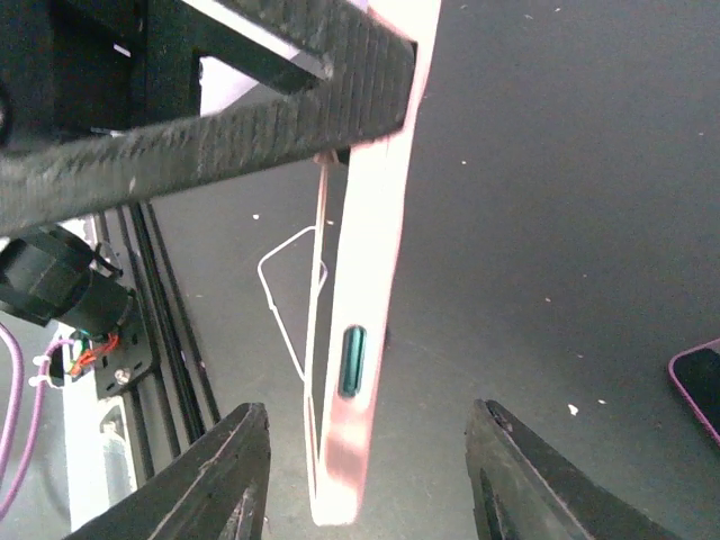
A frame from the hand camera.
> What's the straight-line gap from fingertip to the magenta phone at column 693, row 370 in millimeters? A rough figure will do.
263 mm.
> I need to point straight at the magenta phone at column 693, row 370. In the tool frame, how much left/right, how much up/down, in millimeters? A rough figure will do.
Right 198 mm and down 97 mm.
